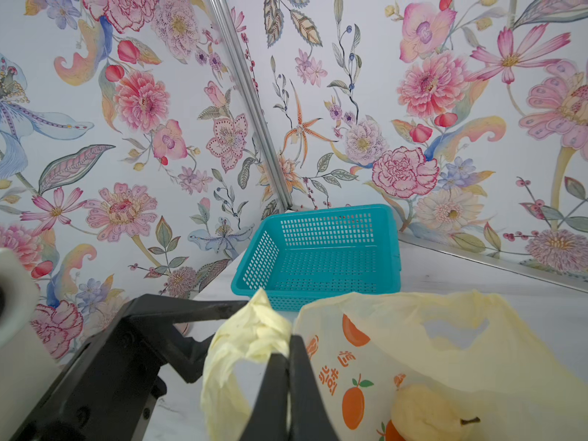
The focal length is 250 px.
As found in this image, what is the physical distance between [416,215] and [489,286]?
0.682ft

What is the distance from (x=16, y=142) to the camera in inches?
17.85

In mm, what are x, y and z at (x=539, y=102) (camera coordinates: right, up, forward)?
(388, 174, 394)

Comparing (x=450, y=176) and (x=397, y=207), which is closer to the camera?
(x=450, y=176)

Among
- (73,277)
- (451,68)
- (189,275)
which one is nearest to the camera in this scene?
(451,68)

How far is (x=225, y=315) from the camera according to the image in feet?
0.504

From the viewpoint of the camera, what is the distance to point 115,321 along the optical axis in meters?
0.148

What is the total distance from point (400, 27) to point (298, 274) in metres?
0.545

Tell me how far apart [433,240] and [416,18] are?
0.460 m

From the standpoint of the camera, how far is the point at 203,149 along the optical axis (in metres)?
0.721

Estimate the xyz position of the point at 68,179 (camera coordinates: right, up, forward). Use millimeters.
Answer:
(-492, 83, 520)

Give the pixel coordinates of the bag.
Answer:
(515,363)

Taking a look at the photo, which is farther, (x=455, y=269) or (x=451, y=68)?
(x=455, y=269)

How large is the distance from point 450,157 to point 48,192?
0.847m

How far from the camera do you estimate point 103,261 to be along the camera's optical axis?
602 millimetres

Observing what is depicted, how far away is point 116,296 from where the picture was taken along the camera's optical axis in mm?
639

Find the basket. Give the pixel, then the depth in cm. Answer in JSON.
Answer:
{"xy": [267, 260], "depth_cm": 68.9}

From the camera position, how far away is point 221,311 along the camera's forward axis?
0.500 feet

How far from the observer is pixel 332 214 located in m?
0.669

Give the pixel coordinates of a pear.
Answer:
(427, 412)
